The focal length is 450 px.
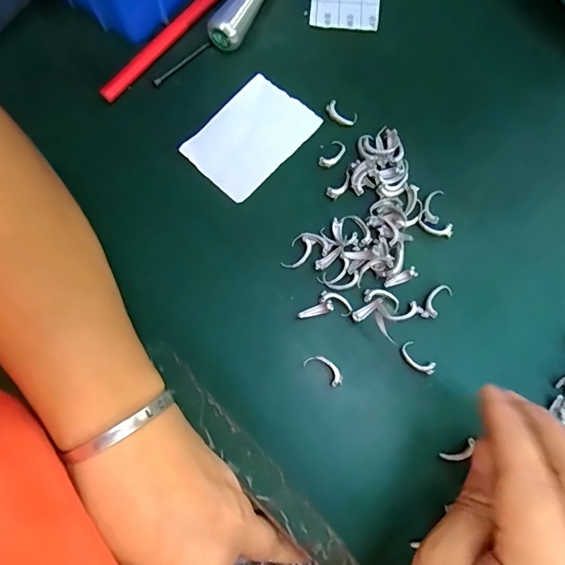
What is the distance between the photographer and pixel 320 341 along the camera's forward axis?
25.8cm

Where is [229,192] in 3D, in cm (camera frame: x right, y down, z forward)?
(-3.2, -5.5, 27.8)

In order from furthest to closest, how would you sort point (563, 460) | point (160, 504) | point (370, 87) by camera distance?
point (370, 87), point (160, 504), point (563, 460)

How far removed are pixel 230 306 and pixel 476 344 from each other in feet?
0.465

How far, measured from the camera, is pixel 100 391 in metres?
0.197

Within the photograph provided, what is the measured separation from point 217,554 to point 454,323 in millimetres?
171

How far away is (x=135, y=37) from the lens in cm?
29.4

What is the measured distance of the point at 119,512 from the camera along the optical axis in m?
0.195

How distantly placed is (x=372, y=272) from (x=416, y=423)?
0.087 meters

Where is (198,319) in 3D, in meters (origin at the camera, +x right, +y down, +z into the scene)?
(-0.050, 0.022, 0.267)

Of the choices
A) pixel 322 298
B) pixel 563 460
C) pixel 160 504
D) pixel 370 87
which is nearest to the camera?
pixel 563 460

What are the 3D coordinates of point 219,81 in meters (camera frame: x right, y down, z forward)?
(-0.041, -0.129, 0.292)

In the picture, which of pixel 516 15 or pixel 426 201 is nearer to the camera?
pixel 426 201

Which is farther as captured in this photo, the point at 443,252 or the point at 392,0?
the point at 392,0

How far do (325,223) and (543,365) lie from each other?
14.7cm

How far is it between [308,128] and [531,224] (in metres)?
0.149

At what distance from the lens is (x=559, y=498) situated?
0.165m

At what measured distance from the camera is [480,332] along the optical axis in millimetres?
258

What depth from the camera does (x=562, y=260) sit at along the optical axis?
27.0 centimetres

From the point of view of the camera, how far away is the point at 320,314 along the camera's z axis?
0.260m

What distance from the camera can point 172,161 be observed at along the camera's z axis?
0.283m

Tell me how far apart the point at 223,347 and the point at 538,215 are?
0.674 ft

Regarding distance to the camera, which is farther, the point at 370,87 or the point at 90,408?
the point at 370,87
